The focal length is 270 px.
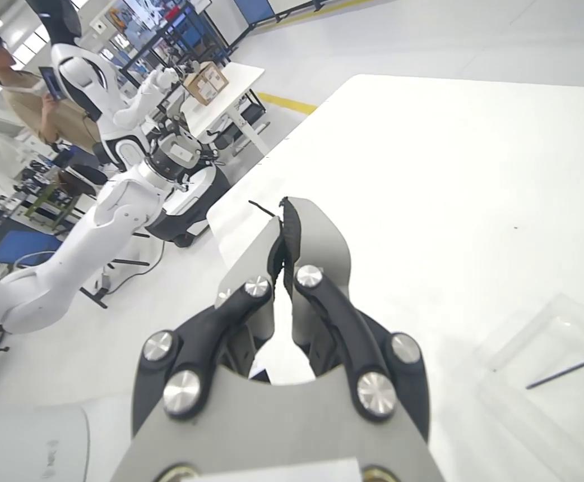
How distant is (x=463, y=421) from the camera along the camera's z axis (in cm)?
24.7

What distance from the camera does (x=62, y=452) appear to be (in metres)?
0.316

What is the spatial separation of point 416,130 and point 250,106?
2441mm

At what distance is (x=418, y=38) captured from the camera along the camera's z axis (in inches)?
63.40

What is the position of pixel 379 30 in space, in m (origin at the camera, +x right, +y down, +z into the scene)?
(0.734, -1.752, 1.952)

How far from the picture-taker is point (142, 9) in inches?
145.51

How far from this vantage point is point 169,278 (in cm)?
201.0

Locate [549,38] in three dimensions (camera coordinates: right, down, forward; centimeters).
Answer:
(117.6, -92.4, 107.7)

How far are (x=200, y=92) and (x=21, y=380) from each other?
3415 mm

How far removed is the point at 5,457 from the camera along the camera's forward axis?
0.928ft

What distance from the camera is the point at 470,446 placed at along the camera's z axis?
0.779 feet

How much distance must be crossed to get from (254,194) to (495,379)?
530 mm

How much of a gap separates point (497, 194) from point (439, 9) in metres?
2.173

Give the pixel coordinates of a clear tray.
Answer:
(558, 353)

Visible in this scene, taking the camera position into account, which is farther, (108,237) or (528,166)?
(108,237)

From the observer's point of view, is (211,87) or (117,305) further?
(117,305)

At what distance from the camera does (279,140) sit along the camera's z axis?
2.046m

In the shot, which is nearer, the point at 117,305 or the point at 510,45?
the point at 510,45
